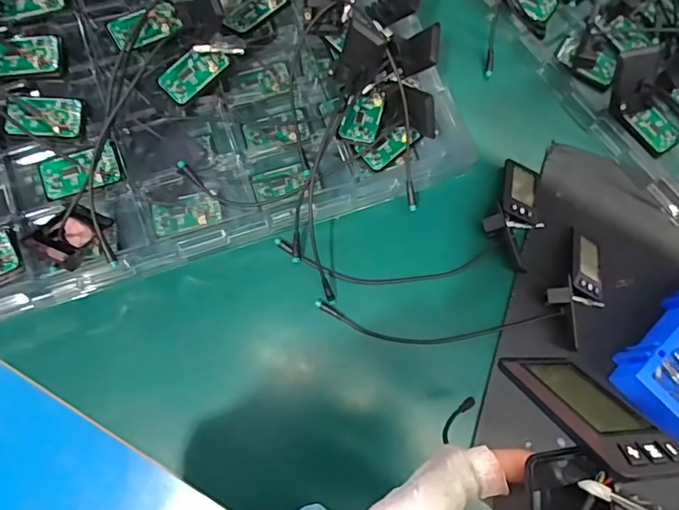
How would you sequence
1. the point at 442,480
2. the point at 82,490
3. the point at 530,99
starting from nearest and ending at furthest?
the point at 442,480
the point at 530,99
the point at 82,490

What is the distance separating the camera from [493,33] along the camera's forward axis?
649mm

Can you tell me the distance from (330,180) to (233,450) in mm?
318

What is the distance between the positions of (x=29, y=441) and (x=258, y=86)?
1.136m

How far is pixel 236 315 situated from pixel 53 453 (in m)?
0.991

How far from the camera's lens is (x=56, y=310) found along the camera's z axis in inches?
21.78

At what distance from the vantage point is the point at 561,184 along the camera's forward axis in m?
0.610

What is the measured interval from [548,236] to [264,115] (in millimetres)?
366

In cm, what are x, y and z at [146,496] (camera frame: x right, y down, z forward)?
(-46.8, 58.4, 122.1)

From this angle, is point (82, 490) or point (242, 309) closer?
point (242, 309)

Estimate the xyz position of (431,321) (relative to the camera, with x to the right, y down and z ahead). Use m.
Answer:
(0.104, 0.075, 0.569)

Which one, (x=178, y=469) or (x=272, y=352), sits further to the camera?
(x=272, y=352)

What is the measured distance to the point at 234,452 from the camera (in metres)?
0.535

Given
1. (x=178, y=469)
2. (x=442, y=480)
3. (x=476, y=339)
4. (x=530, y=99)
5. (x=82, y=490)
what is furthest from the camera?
(x=82, y=490)

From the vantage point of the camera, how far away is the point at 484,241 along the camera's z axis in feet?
1.921

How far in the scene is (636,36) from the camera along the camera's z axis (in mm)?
657

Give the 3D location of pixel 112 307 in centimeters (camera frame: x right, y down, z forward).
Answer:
(-25.0, 5.8, 55.4)

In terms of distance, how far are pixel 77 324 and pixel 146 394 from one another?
114 millimetres

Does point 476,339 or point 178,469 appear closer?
point 178,469

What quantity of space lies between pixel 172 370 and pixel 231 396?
0.069 metres

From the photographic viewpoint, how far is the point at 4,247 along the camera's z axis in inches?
19.73

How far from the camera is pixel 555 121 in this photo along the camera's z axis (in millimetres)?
636

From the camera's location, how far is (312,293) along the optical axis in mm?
571
